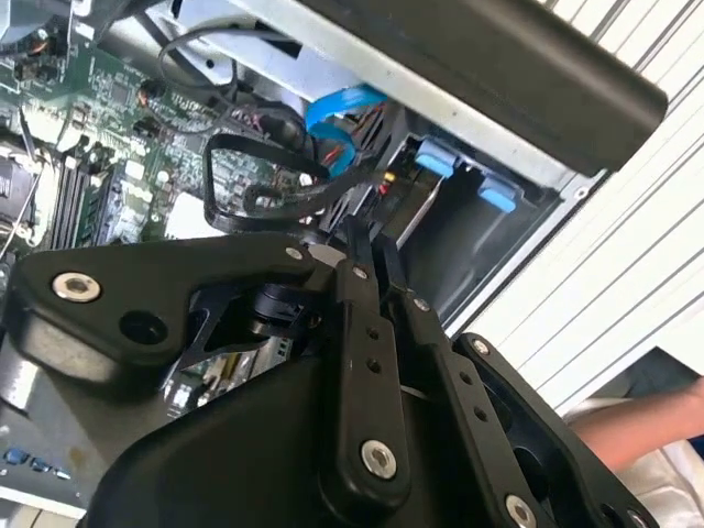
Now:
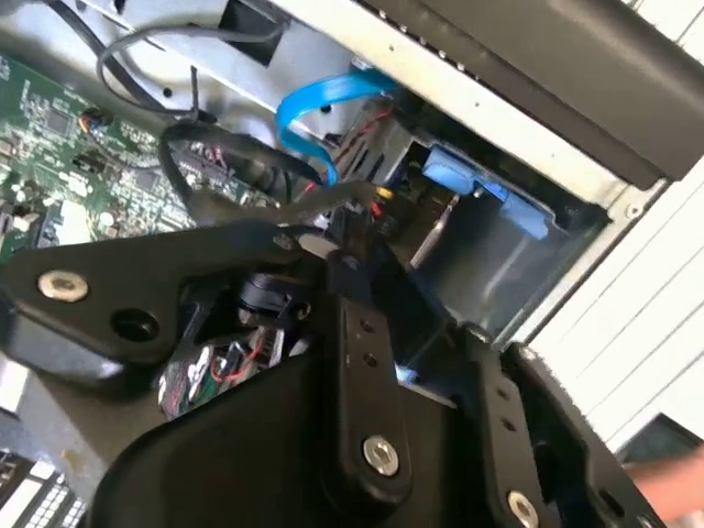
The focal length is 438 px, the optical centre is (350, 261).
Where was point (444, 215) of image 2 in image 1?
[436, 190]
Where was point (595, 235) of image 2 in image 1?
[551, 211]
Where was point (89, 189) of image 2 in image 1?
[147, 150]
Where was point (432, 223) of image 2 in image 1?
[426, 197]
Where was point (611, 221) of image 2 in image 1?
[562, 200]
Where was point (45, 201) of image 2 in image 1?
[111, 160]
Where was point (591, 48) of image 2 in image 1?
[545, 71]
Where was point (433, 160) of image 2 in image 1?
[424, 150]
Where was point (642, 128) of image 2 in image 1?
[586, 131]
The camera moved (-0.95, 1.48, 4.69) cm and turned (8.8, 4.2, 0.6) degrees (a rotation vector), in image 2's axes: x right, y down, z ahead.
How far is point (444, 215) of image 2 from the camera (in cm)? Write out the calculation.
Same point in image 1: (436, 190)
Lens distortion: small
With the camera's turn undone = (436, 190) rotated by (-8.8, -4.2, -0.6) degrees = (402, 258)
Disparity in y = 258 − 215 = 43 px
Pixels from centre = 258 − 261 = -3 px
Depth = (focal length × move down − pixels from centre × move ahead) / disparity = (438 × 1.48 − (-3) × 4.69) / 43 = (648.24 − (-14.07)) / 43 = 662.31 / 43 = 15.4 cm
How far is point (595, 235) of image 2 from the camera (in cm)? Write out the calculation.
Same point in image 1: (551, 211)
Lens distortion: small
With the camera's turn undone = (551, 211) rotated by (-8.8, -4.2, -0.6) degrees = (512, 277)
Disparity in x = 512 − 595 = -83 px
Pixels from centre = 512 − 350 = 162 px
Depth = (focal length × move right − pixels from centre × move ahead) / disparity = (438 × (-0.95) − 162 × 4.69) / (-83) = (-416.1 − 759.78) / (-83) = -1175.88 / (-83) = 14.2 cm
